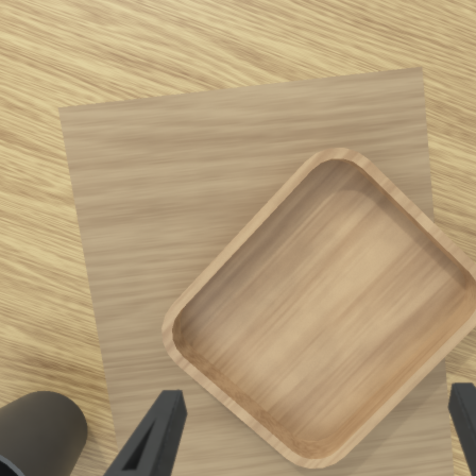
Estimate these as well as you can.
the cup from gripper fingertips ... 25.3 cm
the tray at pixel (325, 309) forward distance from tips along the gripper's pointing direction ... 19.4 cm
lateral correction for the tray ... right
the spot at pixel (35, 210) left or right of hand ... left
